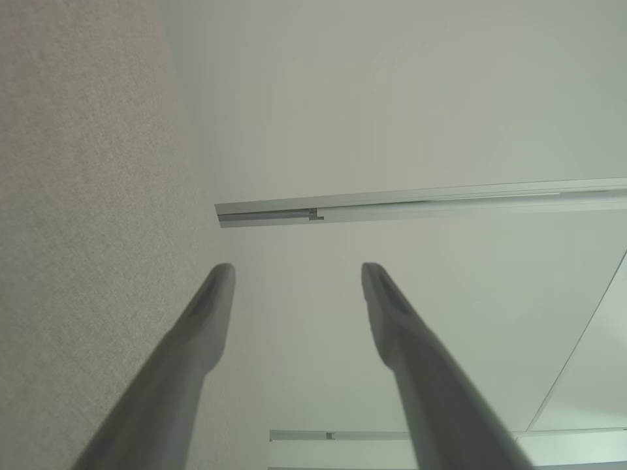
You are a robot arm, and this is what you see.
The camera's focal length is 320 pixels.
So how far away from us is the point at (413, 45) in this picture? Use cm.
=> 57.2 centimeters
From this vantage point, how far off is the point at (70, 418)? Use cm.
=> 15.5 centimeters
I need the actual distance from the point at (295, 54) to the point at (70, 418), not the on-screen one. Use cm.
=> 59.9 centimeters
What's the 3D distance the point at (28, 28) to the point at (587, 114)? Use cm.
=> 83.9 centimeters
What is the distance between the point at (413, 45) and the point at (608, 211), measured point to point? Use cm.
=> 58.7 centimeters
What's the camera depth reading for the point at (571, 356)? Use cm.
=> 99.0 centimeters
